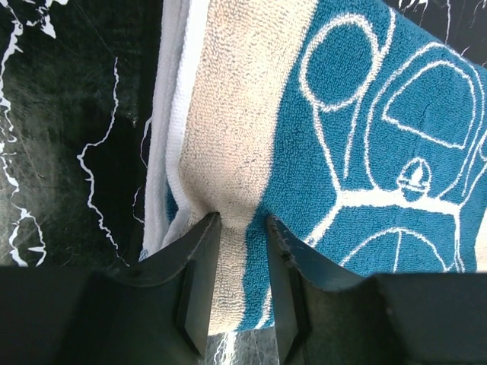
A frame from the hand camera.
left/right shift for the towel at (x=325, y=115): 1.6 in right
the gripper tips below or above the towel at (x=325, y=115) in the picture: below
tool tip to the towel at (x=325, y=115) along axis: 1.5 in
